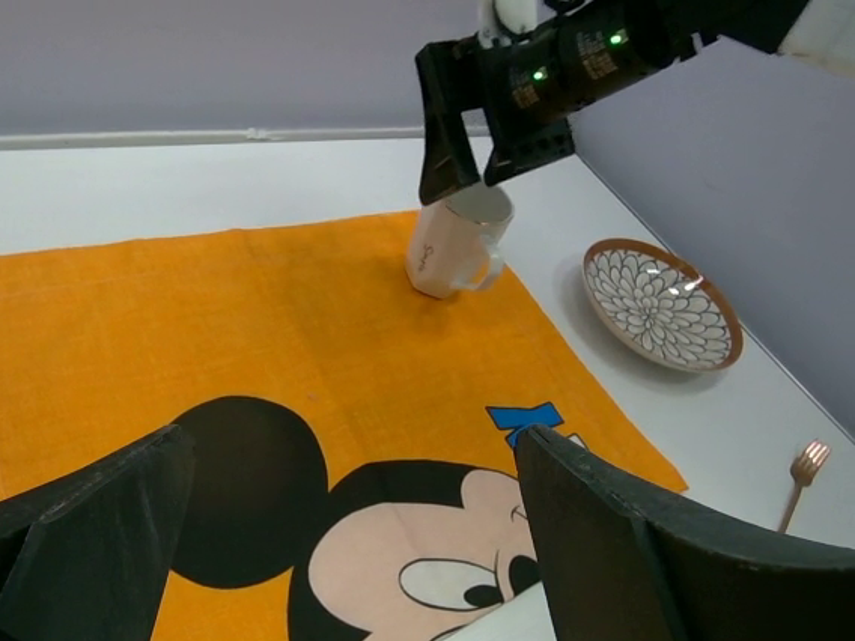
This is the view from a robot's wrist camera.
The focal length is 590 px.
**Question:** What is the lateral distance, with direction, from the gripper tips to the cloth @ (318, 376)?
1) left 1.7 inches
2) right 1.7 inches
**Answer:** 1) left 1.7 inches

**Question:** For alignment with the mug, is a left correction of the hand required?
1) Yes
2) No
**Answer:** 2) No

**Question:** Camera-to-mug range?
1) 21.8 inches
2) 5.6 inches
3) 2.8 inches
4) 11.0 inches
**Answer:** 1) 21.8 inches

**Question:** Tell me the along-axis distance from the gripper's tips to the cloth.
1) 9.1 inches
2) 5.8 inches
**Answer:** 1) 9.1 inches

